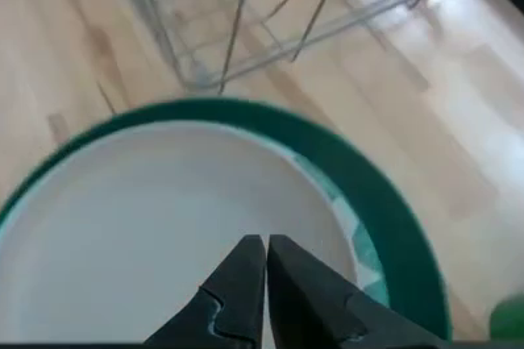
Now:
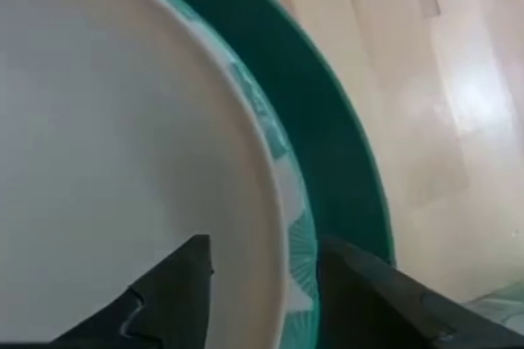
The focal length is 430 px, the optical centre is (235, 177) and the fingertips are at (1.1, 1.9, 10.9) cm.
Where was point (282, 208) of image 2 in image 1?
[344, 228]
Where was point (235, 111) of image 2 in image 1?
[305, 184]
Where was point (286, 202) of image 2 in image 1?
[345, 223]
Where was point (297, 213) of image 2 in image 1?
[354, 227]
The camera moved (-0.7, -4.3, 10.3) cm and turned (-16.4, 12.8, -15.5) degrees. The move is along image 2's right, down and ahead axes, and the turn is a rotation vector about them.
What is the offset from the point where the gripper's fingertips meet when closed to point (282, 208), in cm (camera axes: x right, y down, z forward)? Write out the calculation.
In image 1: (344, 228)
Lens distortion: small
Without the rotation = (344, 228) rotated by (16.4, -12.8, 15.5) degrees = (246, 119)
Shift in y = 119 − 208 = -89 px
Pixels from centre = 119 − 177 = -58 px
Depth = (focal length × move down − pixels from centre × move ahead) / shift = (430 × (-4.3) − (-58) × 10.3) / (-89) = (-1849 − (-597.4)) / (-89) = -1251.6 / (-89) = 14.1 cm
Right of the camera = (x − centre x) × depth / focal length = (282 − 235) × 14.1 / 430 = 1.5 cm
Down from the camera = (y − centre y) × depth / focal length = (208 − 177) × 14.1 / 430 = 1.0 cm
Offset = (right, down, depth) − fingertips = (1.5, 1.0, 14.1) − (1.1, 1.9, 10.9) = (0.4, -0.9, 3.2) cm
Between the fingers? no
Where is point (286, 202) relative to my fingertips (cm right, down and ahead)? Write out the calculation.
In image 1: (345, 223)
Lens distortion: small
Without the rotation = (345, 223) rotated by (16.4, -12.8, 15.5) degrees = (248, 115)
Shift in y = 115 − 202 = -87 px
Pixels from centre = 115 − 177 = -62 px
Depth = (focal length × move down − pixels from centre × move ahead) / shift = (430 × (-4.3) − (-62) × 10.3) / (-87) = (-1849 − (-638.6)) / (-87) = -1210.4 / (-87) = 13.9 cm
Right of the camera = (x − centre x) × depth / focal length = (286 − 235) × 13.9 / 430 = 1.6 cm
Down from the camera = (y − centre y) × depth / focal length = (202 − 177) × 13.9 / 430 = 0.8 cm
Offset = (right, down, depth) − fingertips = (1.6, 0.8, 13.9) − (1.1, 1.9, 10.9) = (0.5, -1.1, 3.0) cm
Between the fingers? no
